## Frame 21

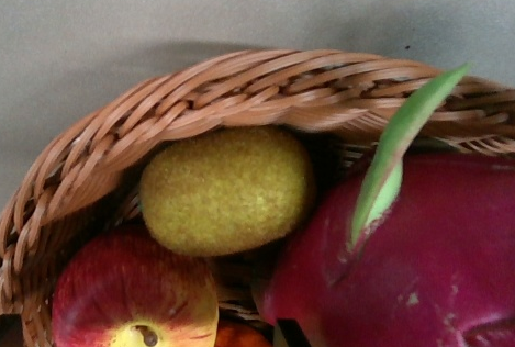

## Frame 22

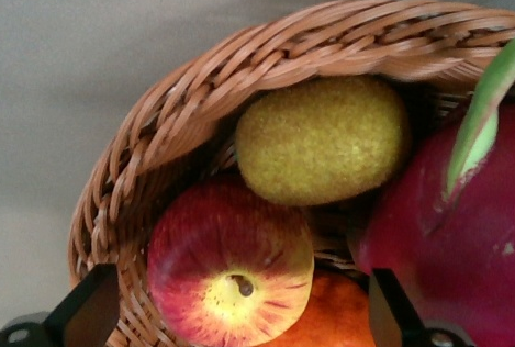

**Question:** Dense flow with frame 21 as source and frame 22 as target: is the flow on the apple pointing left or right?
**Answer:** right

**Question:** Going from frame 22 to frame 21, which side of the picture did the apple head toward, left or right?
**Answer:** left

